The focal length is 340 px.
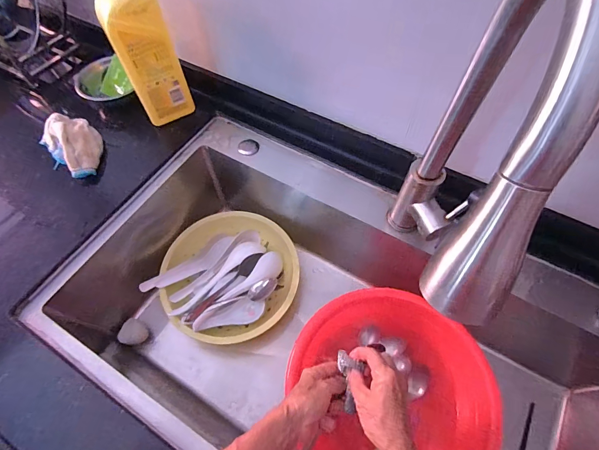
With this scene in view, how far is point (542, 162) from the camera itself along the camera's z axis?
16.6cm

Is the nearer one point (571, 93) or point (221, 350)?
point (571, 93)

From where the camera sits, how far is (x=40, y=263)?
0.501 meters

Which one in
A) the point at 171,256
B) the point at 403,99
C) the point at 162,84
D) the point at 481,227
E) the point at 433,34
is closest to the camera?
the point at 481,227

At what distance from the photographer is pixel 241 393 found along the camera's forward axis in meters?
0.590

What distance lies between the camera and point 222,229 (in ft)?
2.339

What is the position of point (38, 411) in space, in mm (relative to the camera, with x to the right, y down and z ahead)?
(-310, 220, 403)

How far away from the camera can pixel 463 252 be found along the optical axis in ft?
0.679

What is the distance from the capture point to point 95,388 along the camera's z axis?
1.370 ft

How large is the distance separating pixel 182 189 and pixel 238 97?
0.231 metres

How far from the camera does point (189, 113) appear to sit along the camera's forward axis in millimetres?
641

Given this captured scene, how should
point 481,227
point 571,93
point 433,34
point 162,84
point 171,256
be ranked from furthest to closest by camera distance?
1. point 171,256
2. point 162,84
3. point 433,34
4. point 481,227
5. point 571,93

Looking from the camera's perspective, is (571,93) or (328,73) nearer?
(571,93)

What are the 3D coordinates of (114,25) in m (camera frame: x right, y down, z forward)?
(-0.256, -0.275, 0.469)

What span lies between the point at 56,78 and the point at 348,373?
0.842m

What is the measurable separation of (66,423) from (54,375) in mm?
59

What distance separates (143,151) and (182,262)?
0.471 metres

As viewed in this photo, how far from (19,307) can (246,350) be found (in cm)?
35.1

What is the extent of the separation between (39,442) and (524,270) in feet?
2.162

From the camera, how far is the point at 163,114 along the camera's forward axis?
61.3 cm

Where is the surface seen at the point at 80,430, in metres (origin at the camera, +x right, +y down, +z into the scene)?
(-0.254, 0.238, 0.395)

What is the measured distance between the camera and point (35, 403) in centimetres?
40.8

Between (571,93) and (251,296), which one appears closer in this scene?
(571,93)
